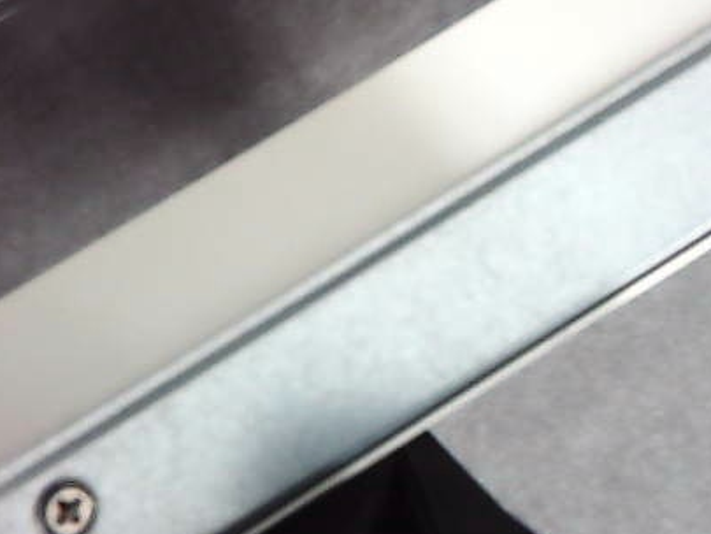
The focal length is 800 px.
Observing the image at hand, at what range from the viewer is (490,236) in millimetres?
101

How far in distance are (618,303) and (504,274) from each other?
15mm

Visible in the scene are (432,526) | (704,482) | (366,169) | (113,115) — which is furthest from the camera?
(704,482)

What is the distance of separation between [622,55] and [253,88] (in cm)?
10.2

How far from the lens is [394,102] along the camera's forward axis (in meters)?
0.114

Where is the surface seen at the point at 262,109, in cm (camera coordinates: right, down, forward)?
(-2.2, -3.7, 19.2)

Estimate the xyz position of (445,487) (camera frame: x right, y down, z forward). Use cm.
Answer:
(1.1, 2.8, 10.1)

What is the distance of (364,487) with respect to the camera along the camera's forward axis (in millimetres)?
101

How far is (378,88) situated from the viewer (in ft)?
0.379

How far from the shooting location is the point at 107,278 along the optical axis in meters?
0.113

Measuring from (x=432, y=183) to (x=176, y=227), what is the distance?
37 millimetres

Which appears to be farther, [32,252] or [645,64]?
[32,252]

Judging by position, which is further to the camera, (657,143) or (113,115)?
(113,115)

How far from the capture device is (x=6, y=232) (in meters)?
0.189

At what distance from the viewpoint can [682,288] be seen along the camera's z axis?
211mm

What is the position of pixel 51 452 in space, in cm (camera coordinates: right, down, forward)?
(-3.9, 2.4, 10.5)

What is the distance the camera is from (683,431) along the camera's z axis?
21.8cm

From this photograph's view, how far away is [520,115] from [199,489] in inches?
2.58

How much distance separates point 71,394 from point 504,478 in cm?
13.7

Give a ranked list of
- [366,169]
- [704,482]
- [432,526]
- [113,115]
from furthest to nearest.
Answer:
1. [704,482]
2. [113,115]
3. [366,169]
4. [432,526]

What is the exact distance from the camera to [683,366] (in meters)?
0.215

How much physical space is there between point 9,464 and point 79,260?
2.9 cm
